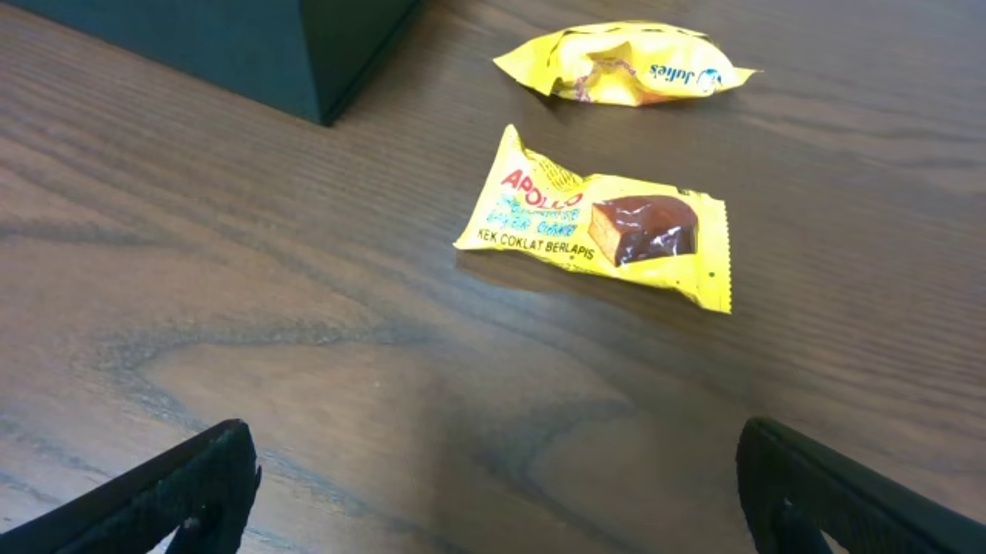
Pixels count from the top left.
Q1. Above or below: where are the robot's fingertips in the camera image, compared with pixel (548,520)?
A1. Above

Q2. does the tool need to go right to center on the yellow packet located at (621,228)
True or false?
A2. True

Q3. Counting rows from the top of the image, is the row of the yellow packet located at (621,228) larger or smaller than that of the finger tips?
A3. Smaller

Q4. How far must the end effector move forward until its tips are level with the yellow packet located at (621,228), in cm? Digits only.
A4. 11.3

